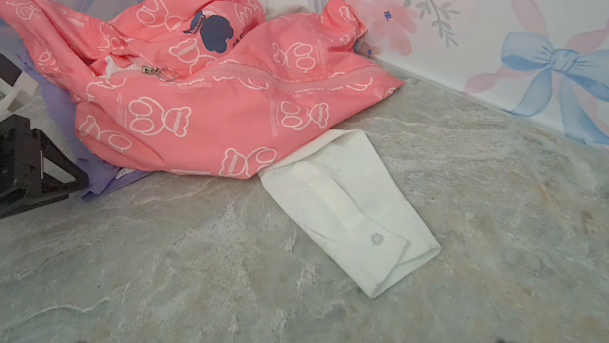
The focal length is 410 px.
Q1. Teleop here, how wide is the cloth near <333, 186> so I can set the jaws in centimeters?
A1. 11.0 cm

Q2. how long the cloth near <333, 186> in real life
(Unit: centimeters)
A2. 17.4 cm

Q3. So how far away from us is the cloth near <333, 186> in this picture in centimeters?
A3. 44.9 cm

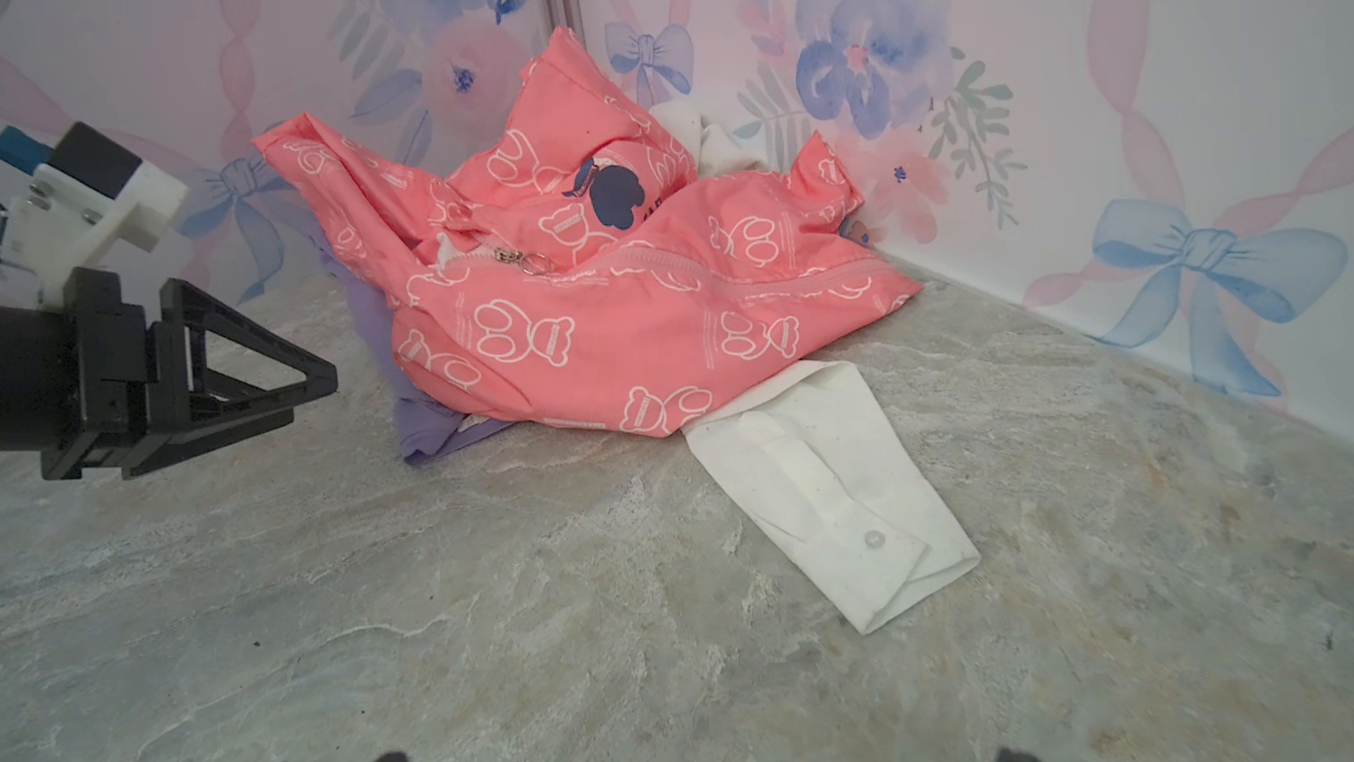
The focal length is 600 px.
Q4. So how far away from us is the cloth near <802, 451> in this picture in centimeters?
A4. 40.4 cm

